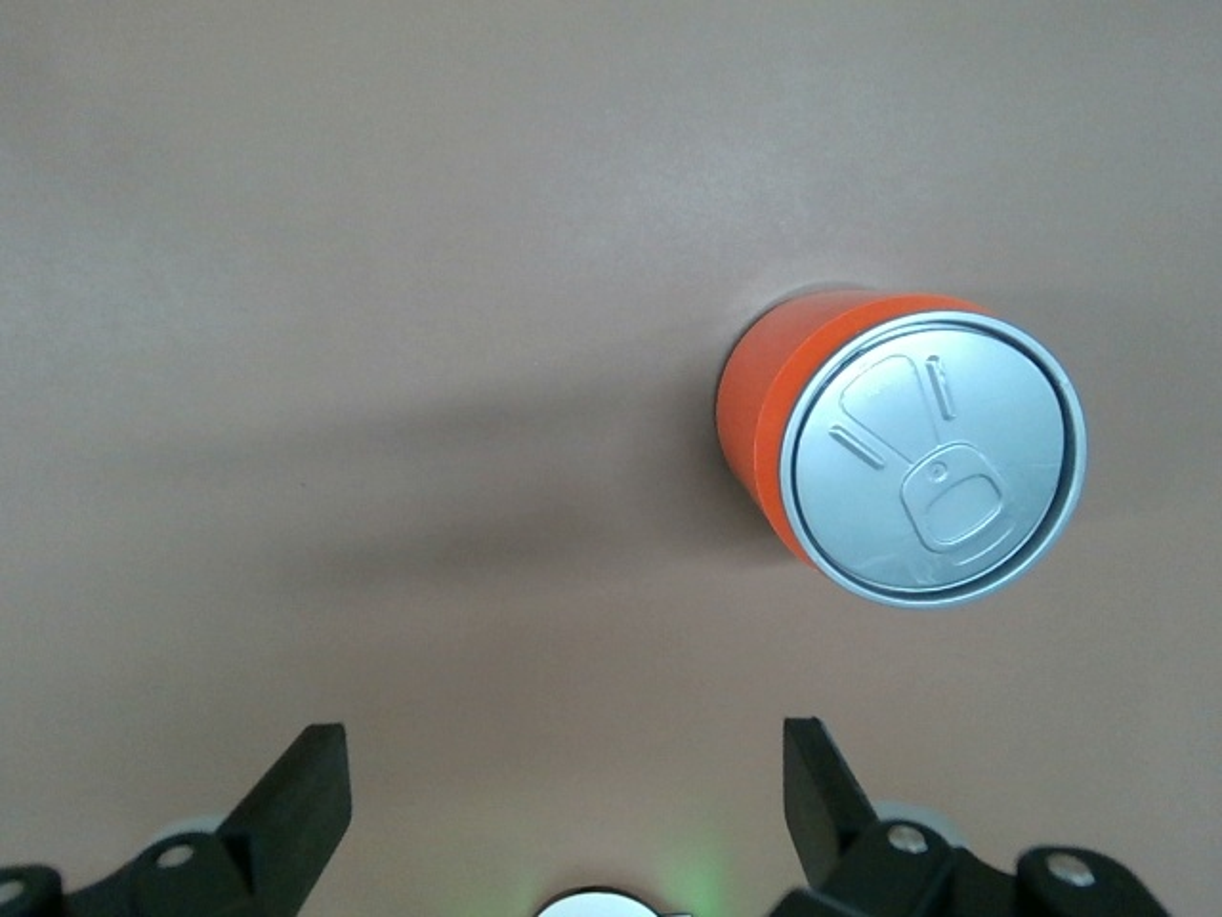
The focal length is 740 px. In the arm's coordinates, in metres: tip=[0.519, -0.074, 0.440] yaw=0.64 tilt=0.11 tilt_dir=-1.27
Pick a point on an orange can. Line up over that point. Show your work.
Orange can: at (900, 447)
Spot straight below the gripper: (616, 415)
Offset right in the image ≈ 0.157 m
Offset up in the image ≈ 0.014 m, after correcting for the viewing angle (in raw pixels, the point is below the landing spot)
Image right, in the arm's axes = (cos(yaw), sin(yaw)) = (cos(0.64), sin(0.64)) = (0.802, 0.597)
Image up, in the arm's axes = (-sin(yaw), cos(yaw)) = (-0.597, 0.802)
Move = offset right × image right + offset up × image up = 0.157 × (0.802, 0.597) + 0.014 × (-0.597, 0.802) = (0.118, 0.105) m
Target = tip + move = (0.519, -0.074) + (0.118, 0.105) = (0.637, 0.031) m
Distance to move = √(0.118² + 0.105²) = 0.158 m
Lined up already (within 0.02 m)? 0.158 ≥ 0.02, so no
